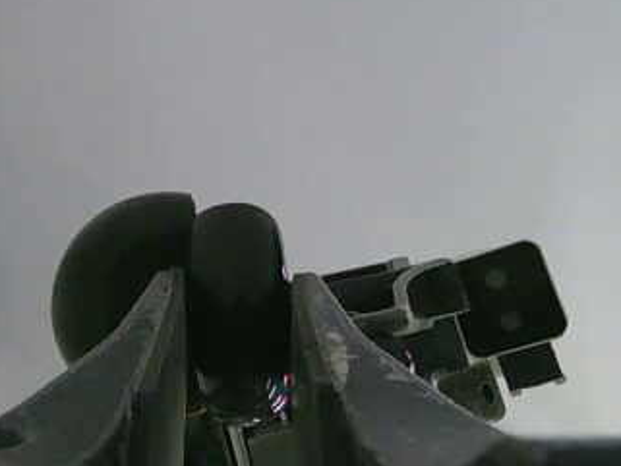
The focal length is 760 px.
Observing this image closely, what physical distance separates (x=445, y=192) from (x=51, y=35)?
1.548 feet

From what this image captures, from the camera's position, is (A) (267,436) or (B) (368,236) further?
(B) (368,236)

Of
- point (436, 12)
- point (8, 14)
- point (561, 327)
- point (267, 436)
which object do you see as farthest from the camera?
point (436, 12)

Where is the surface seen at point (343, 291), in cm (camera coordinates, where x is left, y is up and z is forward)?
(-1.1, -2.1, 27.6)

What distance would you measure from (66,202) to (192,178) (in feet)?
0.440

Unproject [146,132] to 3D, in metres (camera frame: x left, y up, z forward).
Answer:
(0.172, 0.105, 0.772)

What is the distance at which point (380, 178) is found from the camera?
864 mm

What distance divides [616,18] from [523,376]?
0.696m

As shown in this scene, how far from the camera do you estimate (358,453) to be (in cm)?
7.2

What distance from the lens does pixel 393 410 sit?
0.085m

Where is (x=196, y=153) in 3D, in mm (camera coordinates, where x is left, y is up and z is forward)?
(122, 85, 794)

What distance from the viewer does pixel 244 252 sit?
143 mm

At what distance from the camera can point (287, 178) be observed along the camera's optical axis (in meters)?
0.833

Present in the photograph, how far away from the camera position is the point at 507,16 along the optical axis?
33.32 inches

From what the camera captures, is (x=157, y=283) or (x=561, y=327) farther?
(x=561, y=327)

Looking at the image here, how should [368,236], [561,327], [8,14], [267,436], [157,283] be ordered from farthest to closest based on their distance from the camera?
[368,236]
[8,14]
[561,327]
[267,436]
[157,283]

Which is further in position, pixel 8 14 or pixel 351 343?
pixel 8 14

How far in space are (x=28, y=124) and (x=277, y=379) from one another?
26.19 inches

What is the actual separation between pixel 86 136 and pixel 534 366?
0.562 meters

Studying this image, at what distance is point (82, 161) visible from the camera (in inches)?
30.01

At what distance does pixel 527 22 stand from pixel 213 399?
2.633ft

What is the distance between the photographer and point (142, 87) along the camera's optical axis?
756mm

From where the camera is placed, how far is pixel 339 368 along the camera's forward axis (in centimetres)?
9.7
